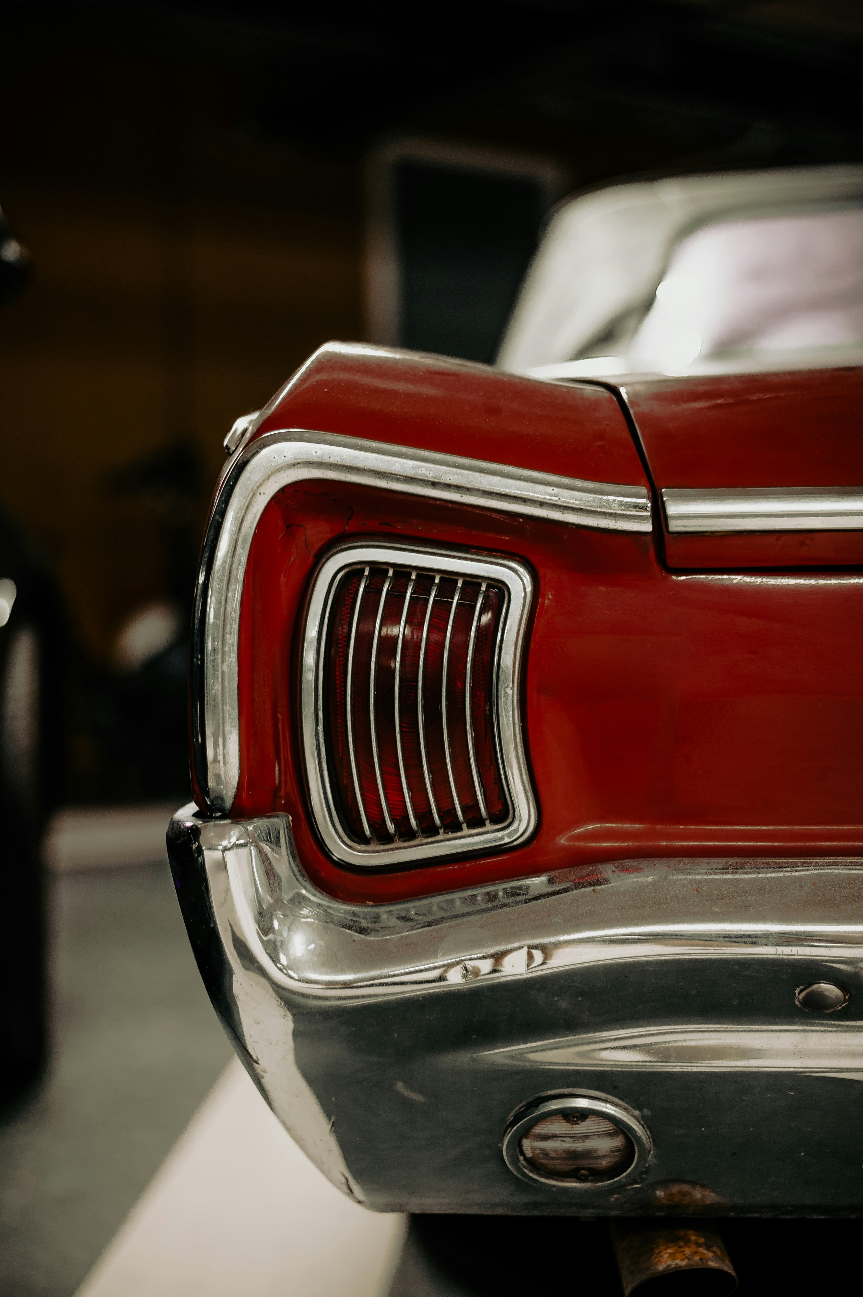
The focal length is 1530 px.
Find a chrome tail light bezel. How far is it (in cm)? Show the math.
Location: (501, 703)
Endpoints: (418, 864), (421, 547)
Apparent size = sqrt((421 - 418)^2 + (864 - 547)^2) = 317 px
Real size ≈ 18.1 cm
Depth = focal length * real size / apparent size = 1530 * 18.1 / 317 = 87.4 cm
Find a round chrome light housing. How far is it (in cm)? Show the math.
Location: (577, 1143)
Endpoints: (504, 1140), (650, 1145)
Apparent size = sqrt((650 - 504)^2 + (1145 - 1140)^2) = 146 px
Real size ≈ 8.2 cm
Depth = focal length * real size / apparent size = 1530 * 8.2 / 146 = 85.9 cm
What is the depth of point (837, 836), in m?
0.881
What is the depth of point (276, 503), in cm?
86.4
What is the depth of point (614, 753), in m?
0.882
